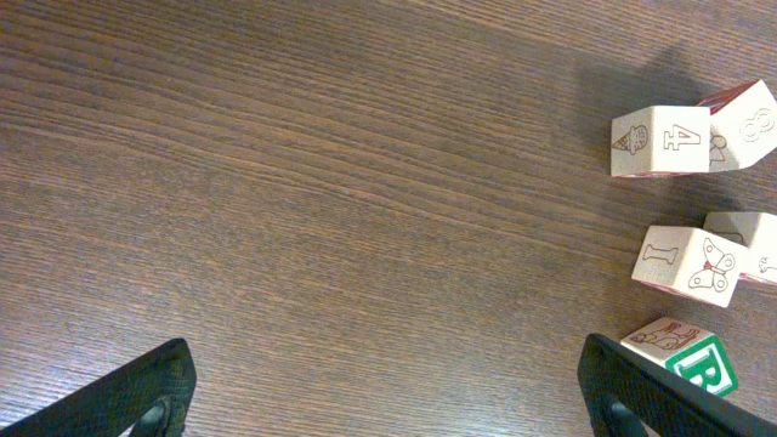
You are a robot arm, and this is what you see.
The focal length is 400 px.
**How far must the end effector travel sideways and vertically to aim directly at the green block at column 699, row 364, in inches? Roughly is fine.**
6 inches to the right, 3 inches down

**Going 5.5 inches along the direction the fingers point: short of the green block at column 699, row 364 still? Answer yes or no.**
no

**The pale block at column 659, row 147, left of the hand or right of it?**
right

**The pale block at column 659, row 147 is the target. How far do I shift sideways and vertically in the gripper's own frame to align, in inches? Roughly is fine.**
5 inches to the right, 1 inch up

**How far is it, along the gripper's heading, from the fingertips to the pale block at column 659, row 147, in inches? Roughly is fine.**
4 inches

